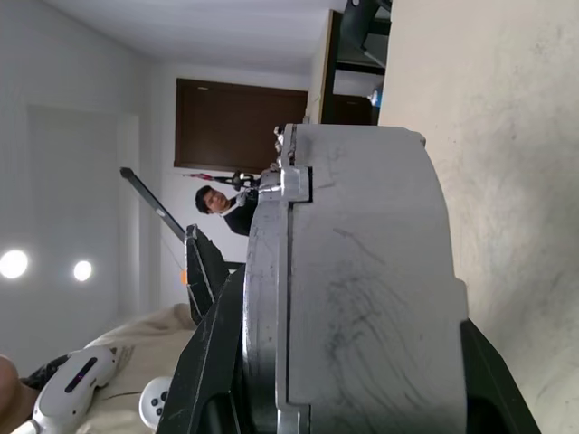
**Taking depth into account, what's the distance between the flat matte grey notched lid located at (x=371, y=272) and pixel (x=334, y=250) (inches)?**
0.3 in

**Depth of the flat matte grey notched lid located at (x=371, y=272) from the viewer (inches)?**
2.5 in

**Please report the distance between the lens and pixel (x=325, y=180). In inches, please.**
2.8 in

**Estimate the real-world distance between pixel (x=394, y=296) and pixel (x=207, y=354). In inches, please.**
1.4 in

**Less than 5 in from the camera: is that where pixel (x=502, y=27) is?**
no

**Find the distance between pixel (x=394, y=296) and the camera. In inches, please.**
2.5 in

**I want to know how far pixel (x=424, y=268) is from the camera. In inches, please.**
2.5 in

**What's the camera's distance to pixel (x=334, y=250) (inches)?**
2.5 in

